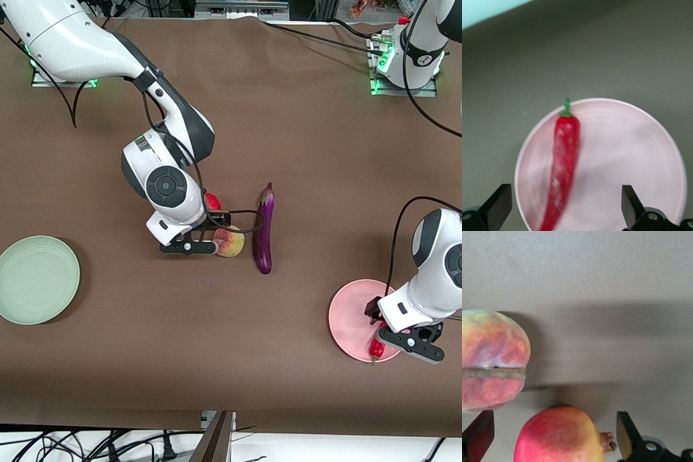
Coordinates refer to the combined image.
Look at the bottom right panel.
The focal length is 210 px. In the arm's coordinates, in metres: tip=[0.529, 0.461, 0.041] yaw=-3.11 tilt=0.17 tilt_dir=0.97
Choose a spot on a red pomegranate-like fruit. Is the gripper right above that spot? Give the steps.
Red pomegranate-like fruit: at (560, 442)
Going straight down, the gripper lands at: (557, 416)
Offset right in the image ≈ 0.004 m
Offset up in the image ≈ -0.008 m
Image right, in the arm's axes = (cos(yaw), sin(yaw)) = (cos(-3.11), sin(-3.11)) = (-1.000, -0.032)
Image up, in the arm's axes = (-sin(yaw), cos(yaw)) = (0.032, -1.000)
Move = offset right · image right + offset up · image up = 0.004 · (-1.000, -0.032) + (-0.008) · (0.032, -1.000) = (-0.004, 0.008) m
New position = tip + move = (0.529, 0.461) + (-0.004, 0.008) = (0.525, 0.469) m
Distance to move = √((-0.004)² + 0.008²) = 0.009 m
Lined up (within 0.02 m)? 0.009 < 0.02, so yes
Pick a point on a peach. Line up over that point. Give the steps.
Peach: at (477, 361)
Going straight down, the gripper lands at: (557, 416)
Offset right in the image ≈ -0.049 m
Offset up in the image ≈ 0.052 m
Image right, in the arm's axes = (cos(yaw), sin(yaw)) = (cos(-3.11), sin(-3.11)) = (-1.000, -0.032)
Image up, in the arm's axes = (-sin(yaw), cos(yaw)) = (0.032, -1.000)
Move = offset right · image right + offset up · image up = -0.049 · (-1.000, -0.032) + 0.052 · (0.032, -1.000) = (0.051, -0.050) m
New position = tip + move = (0.529, 0.461) + (0.051, -0.050) = (0.580, 0.411) m
Distance to move = √(0.051² + (-0.050)²) = 0.071 m
Lined up before moving (within 0.02 m)? 0.071 ≥ 0.02, so no
